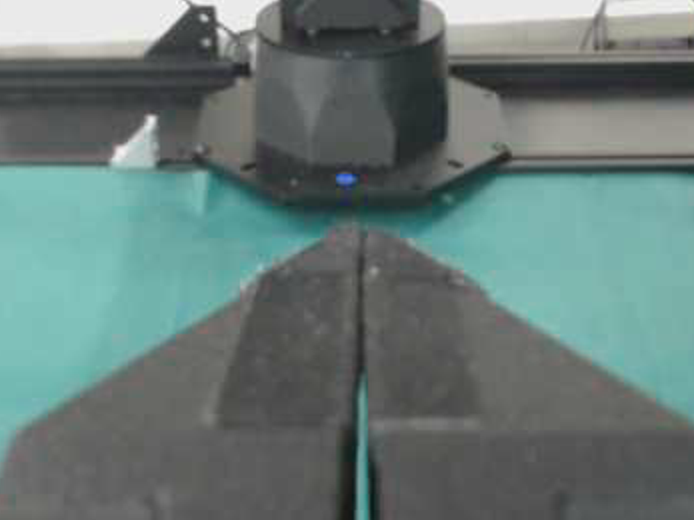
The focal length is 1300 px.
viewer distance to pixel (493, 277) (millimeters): 710
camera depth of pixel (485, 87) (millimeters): 932
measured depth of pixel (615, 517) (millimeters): 83
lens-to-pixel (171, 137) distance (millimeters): 863
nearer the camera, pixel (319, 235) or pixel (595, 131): pixel (319, 235)
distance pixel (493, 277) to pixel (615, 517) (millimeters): 630
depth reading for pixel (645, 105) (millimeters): 909
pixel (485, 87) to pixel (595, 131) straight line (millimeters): 98
